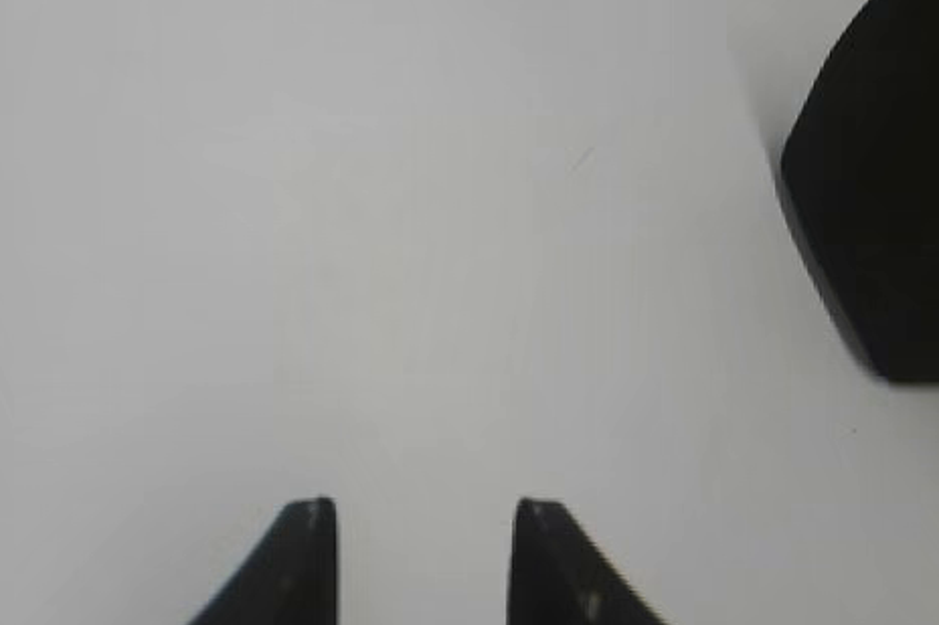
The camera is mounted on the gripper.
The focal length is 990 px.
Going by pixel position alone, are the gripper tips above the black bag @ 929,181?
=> no
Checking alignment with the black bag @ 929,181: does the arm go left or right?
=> right
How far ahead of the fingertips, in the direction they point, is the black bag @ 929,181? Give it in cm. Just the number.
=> 26.3
